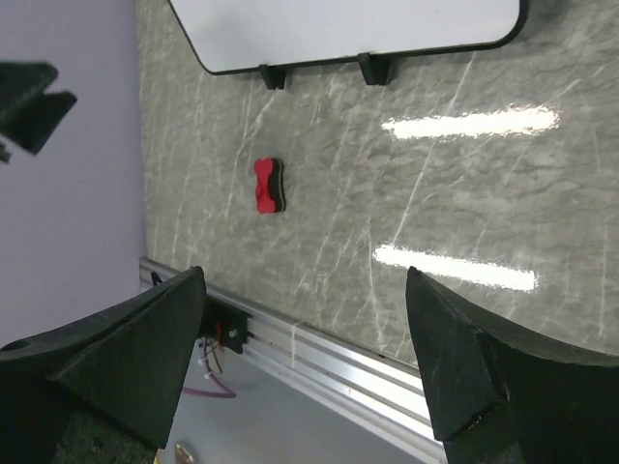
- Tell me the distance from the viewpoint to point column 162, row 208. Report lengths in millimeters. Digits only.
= 749
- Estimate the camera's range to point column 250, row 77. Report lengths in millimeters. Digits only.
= 522
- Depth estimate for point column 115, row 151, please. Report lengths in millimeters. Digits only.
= 779
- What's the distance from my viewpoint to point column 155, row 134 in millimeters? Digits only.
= 740
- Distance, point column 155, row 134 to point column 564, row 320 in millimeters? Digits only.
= 726
